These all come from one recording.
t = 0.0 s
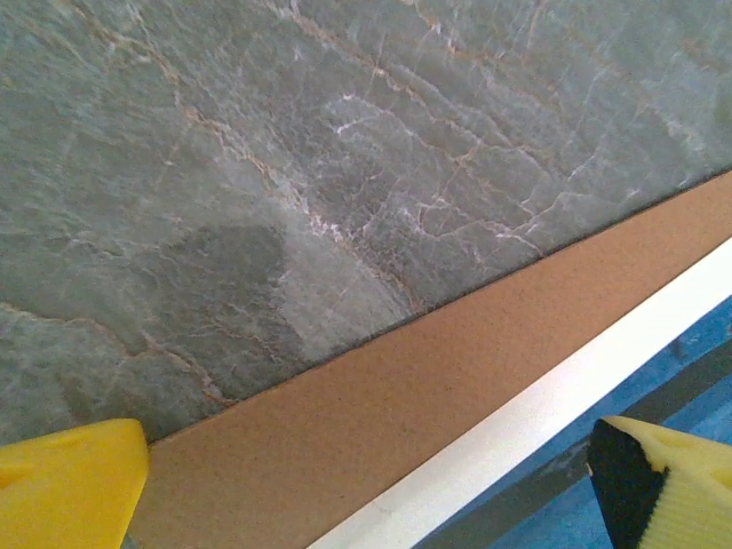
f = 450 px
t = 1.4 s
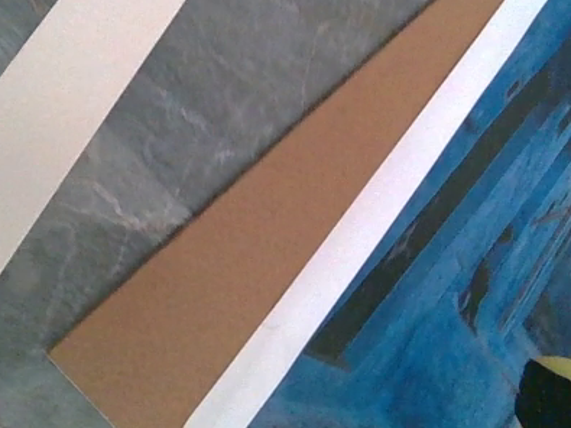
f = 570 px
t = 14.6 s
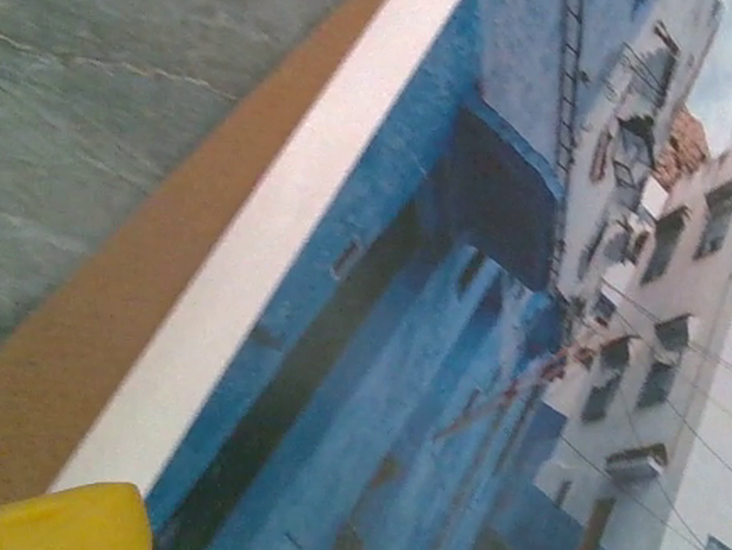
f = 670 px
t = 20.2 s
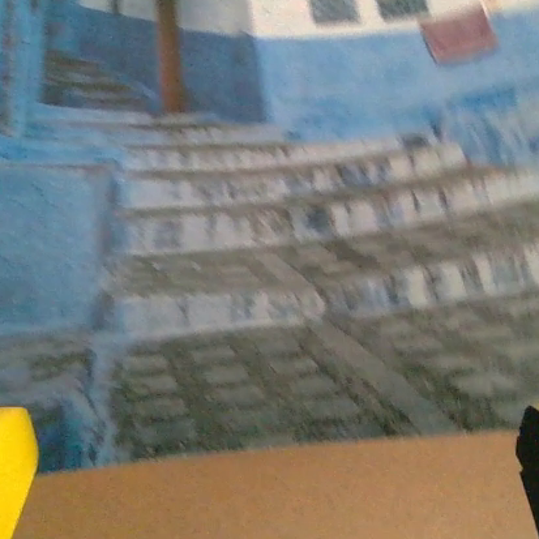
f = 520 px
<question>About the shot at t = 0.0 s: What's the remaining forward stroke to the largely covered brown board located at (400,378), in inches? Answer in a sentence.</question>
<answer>That'd be 0.9 inches.</answer>
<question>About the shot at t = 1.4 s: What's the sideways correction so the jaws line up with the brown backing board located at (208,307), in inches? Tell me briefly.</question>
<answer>0.3 inches to the left, roughly.</answer>
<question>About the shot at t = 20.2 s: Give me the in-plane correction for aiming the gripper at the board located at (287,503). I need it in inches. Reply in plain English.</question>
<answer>0.2 inches to the right and 2.7 inches down, then it's aligned.</answer>
